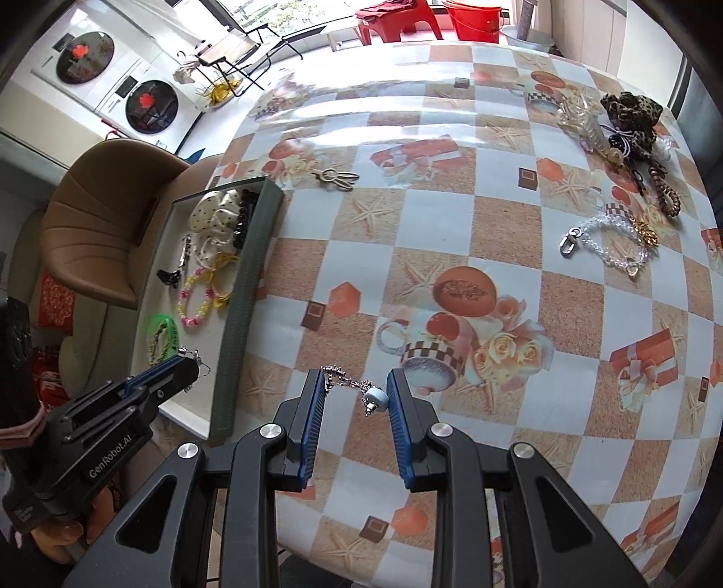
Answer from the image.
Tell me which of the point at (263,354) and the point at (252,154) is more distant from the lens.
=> the point at (252,154)
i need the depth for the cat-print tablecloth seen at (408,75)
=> I can't answer that: there isn't a cat-print tablecloth in the photo.
